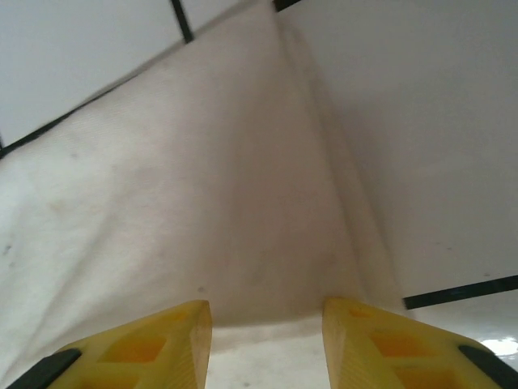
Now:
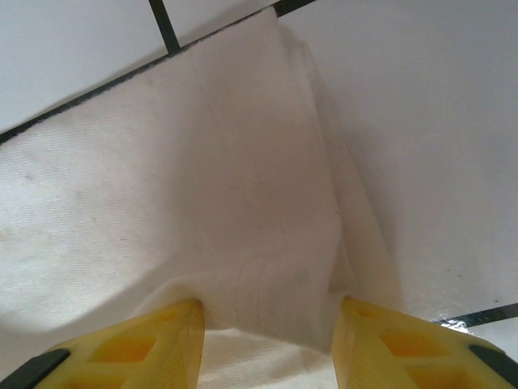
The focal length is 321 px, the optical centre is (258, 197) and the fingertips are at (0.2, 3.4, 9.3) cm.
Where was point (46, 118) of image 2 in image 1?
[85, 105]
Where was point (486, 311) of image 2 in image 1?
[479, 284]
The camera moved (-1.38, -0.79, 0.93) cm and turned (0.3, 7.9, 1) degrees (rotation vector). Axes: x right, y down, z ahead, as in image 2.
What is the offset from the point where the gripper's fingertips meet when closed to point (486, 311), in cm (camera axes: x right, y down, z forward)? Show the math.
Same point in image 1: (479, 284)
Lens distortion: small
Without the rotation = (479, 284) rotated by (-0.3, -7.9, -1) degrees = (421, 276)
Shift in x = 421 - 486 = -65 px
Pixels from centre = 421 - 258 = 163 px
Depth = (focal length × move right - pixels from centre × move ahead) / shift = (321 × (-1.38) - 163 × 0.93) / (-65) = (-442.98 - 151.59) / (-65) = -594.57 / (-65) = 9.1 cm
Right of the camera = (x - centre x) × depth / focal length = (486 - 258) × 9.1 / 321 = 6.5 cm
Down from the camera = (y - centre y) × depth / focal length = (311 - 197) × 9.1 / 321 = 3.2 cm
From the fingertips = (right, down, depth) - fingertips = (6.5, 3.2, 9.1) - (0.2, 3.4, 9.3) = (6.3, -0.2, -0.2) cm
Between the fingers? no
